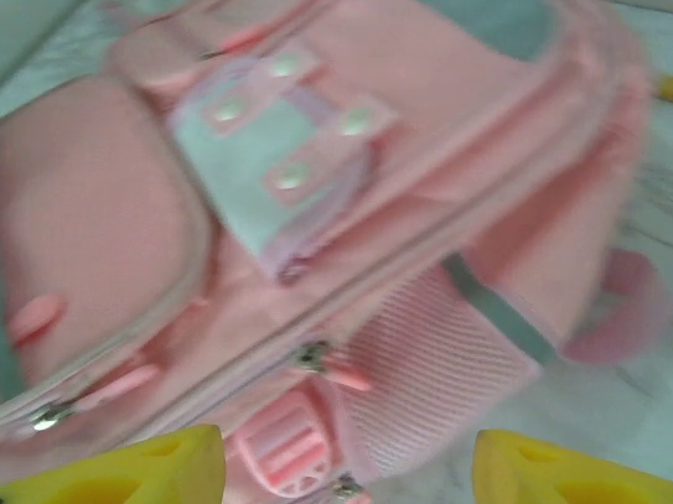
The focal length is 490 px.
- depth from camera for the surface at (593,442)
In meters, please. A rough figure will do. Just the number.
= 0.24
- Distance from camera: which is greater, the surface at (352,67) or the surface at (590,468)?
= surface at (352,67)
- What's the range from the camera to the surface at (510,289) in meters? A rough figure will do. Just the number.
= 0.20
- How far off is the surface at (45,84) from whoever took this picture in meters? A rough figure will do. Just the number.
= 0.52
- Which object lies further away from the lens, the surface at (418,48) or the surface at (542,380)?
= surface at (542,380)
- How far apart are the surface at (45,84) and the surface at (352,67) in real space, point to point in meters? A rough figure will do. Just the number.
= 0.44
